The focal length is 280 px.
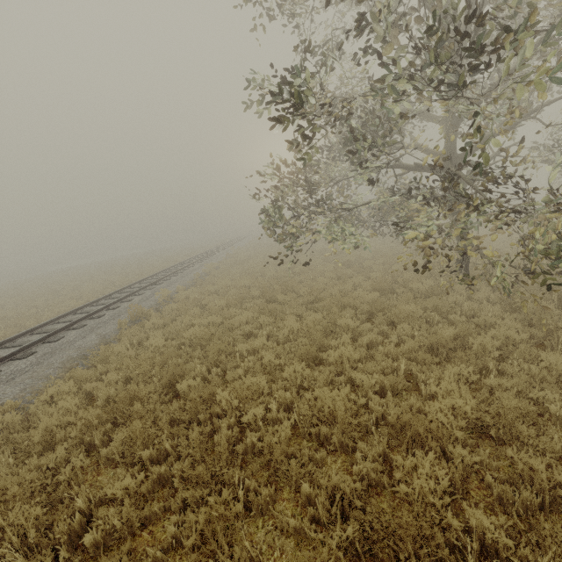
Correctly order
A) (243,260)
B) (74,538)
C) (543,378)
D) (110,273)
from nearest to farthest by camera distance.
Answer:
(74,538) → (543,378) → (243,260) → (110,273)

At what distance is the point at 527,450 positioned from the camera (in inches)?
147

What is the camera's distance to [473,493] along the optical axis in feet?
11.6

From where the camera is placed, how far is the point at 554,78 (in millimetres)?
3145

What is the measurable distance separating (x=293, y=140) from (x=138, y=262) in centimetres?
3262

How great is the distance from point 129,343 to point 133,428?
523cm

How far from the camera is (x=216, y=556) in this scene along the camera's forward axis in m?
2.98

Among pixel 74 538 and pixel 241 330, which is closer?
pixel 74 538

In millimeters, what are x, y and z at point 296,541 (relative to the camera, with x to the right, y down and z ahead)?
(181, 3060, 3303)

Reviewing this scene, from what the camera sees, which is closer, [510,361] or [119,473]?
[119,473]

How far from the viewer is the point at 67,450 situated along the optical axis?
4734 millimetres

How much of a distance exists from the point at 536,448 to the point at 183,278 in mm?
17713

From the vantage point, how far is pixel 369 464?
12.4 ft

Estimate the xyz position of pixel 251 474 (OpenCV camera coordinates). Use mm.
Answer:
(-445, 2926, 4246)

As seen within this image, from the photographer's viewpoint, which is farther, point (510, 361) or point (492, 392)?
point (510, 361)

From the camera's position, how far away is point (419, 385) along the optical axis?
209 inches

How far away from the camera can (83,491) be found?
3988 mm

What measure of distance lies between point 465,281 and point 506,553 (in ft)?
16.6

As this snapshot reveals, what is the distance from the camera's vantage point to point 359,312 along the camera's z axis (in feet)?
29.8

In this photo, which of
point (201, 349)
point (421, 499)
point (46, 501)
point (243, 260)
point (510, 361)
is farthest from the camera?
point (243, 260)

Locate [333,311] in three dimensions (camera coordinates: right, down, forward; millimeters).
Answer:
(1586, 920, 8531)

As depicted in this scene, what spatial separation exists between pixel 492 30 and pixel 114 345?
38.0 feet
